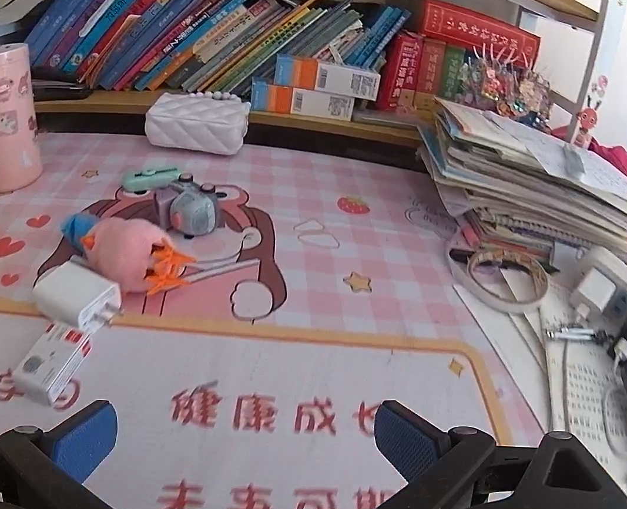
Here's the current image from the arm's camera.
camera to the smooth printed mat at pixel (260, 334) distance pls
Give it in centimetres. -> 30.6
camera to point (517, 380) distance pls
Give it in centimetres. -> 31.5
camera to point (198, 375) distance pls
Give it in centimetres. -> 26.6
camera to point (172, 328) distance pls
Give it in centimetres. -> 29.4
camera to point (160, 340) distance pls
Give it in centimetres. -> 28.2
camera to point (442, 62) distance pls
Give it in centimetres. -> 67.0
